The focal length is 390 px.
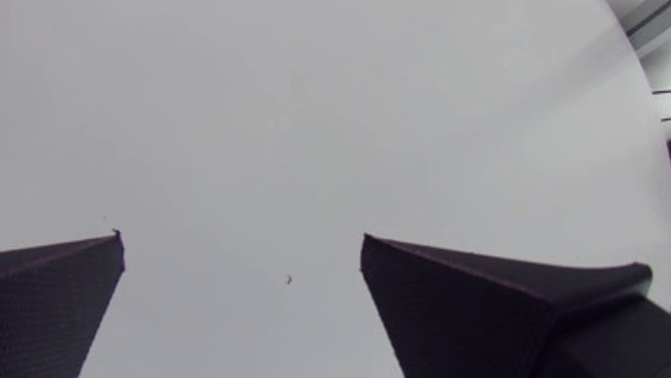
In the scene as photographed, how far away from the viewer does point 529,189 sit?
0.292 m

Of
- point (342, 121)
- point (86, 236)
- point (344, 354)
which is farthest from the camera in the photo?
point (342, 121)

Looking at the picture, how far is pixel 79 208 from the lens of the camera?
181 millimetres

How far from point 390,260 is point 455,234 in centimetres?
17.1

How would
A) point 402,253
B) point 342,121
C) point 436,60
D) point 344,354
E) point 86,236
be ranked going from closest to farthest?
1. point 402,253
2. point 86,236
3. point 344,354
4. point 342,121
5. point 436,60

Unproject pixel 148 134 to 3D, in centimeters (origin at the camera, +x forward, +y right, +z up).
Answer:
(20.2, -10.5, 3.0)

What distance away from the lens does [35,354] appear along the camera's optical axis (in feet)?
0.184

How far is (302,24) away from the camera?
252mm

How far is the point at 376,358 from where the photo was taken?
0.733 ft

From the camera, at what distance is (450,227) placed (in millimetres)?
258

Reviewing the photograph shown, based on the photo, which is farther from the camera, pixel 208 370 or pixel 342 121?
pixel 342 121

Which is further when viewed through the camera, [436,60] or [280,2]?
[436,60]

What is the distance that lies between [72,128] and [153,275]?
0.324 ft

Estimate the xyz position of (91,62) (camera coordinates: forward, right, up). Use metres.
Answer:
(0.197, -0.148, 0.077)

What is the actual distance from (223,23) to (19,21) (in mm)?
148

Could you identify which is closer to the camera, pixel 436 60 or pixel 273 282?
pixel 273 282

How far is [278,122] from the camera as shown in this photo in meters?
0.231

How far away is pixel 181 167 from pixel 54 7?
0.150 m

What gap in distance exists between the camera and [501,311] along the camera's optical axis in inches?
2.48

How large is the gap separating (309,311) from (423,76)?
18.0cm

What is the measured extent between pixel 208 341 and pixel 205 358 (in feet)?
0.034

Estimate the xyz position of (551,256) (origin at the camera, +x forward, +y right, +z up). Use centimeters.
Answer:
(28.9, 18.4, -6.0)

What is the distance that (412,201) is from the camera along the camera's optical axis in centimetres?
25.1
